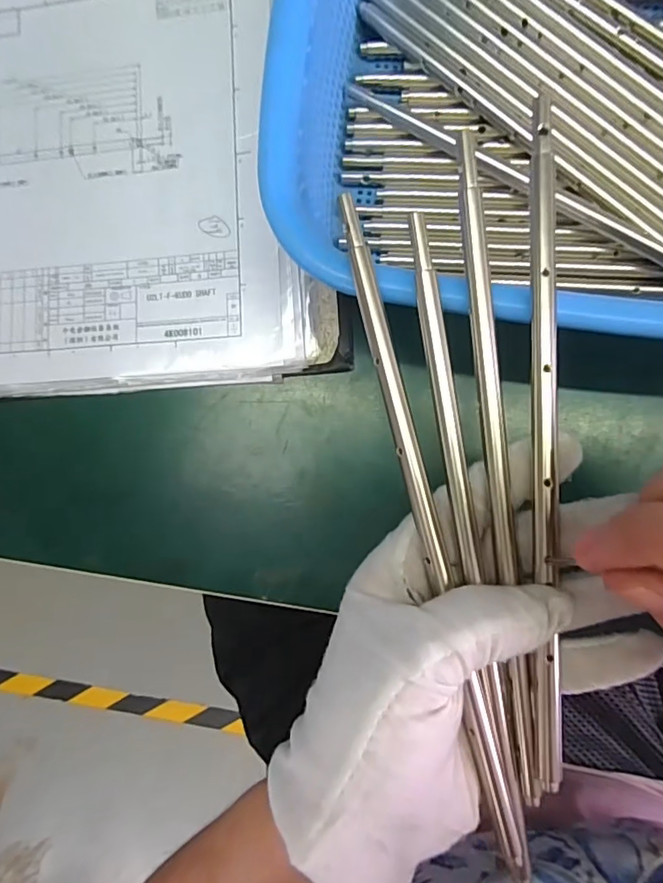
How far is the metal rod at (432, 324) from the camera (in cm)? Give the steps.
Endpoints: (413, 214), (529, 806)
Actual size ~ 19.8 cm
Size in the image = sqrt((529 - 413)**2 + (806 - 214)**2) = 603 px
Focal length ~ 510 px
Distance from the camera = focal length * actual size / size in the image = 510 * 19.8 / 603 = 16.7 cm
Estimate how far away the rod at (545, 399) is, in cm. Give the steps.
Endpoints: (540, 92), (549, 794)
Actual size ~ 22.6 cm
Size in the image = sqrt((549 - 540)**2 + (794 - 92)**2) = 702 px
Distance from the camera = focal length * actual size / size in the image = 510 * 22.6 / 702 = 16.4 cm
